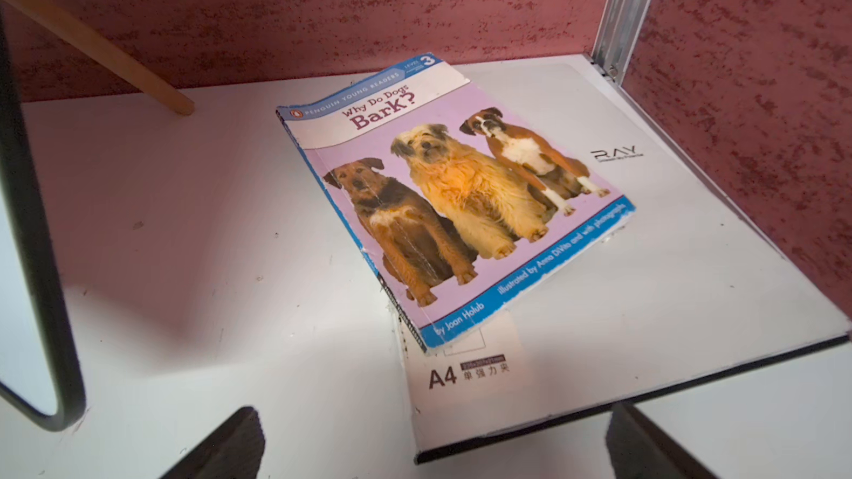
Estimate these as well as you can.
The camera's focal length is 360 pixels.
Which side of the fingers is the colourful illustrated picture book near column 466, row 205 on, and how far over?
right: 0.021 metres

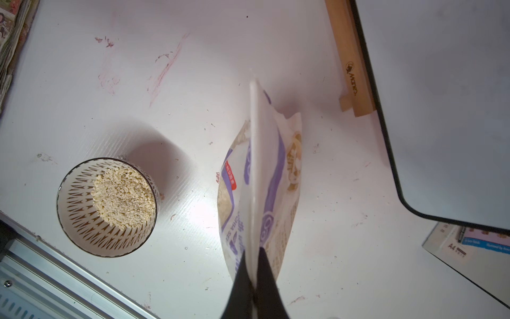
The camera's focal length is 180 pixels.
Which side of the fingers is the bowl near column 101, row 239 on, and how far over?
left: 0.193 metres

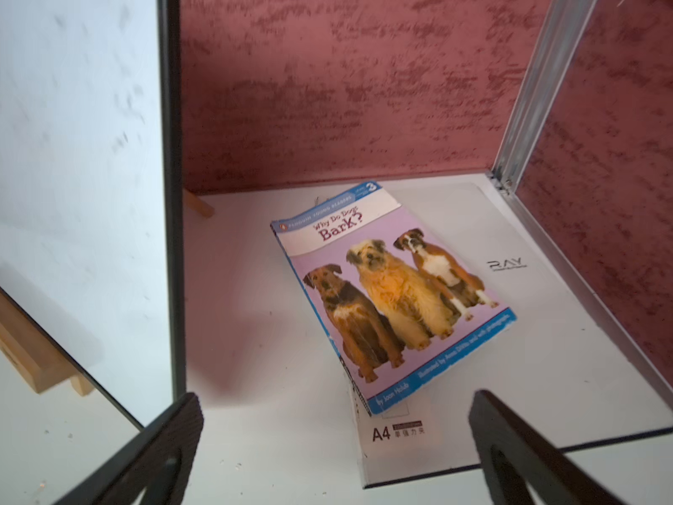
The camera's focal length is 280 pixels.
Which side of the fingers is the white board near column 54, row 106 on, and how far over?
left: 0.144 metres

